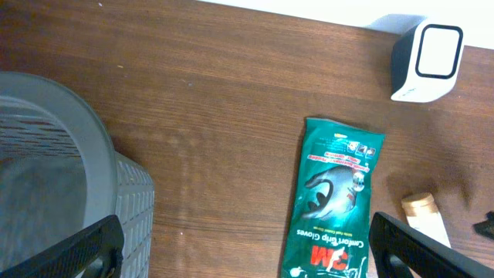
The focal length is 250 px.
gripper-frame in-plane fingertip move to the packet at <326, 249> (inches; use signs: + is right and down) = 5, 11
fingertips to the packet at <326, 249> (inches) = 14
